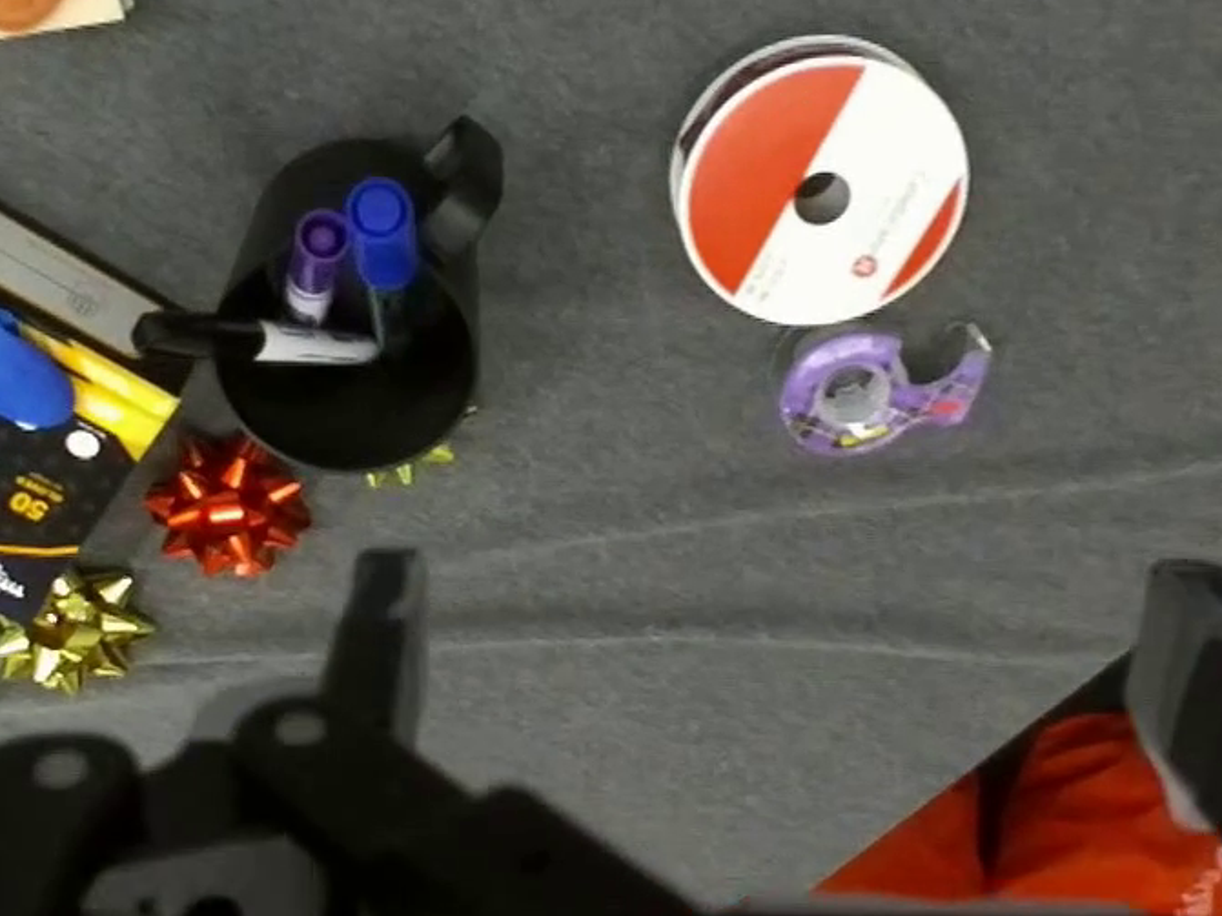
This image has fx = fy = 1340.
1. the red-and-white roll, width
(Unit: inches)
Roughly 3.9 inches.
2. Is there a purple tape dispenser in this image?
Yes.
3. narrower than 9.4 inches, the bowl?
I can't spot any bowl.
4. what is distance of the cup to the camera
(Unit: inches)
Roughly 17.6 inches from the viewpoint.
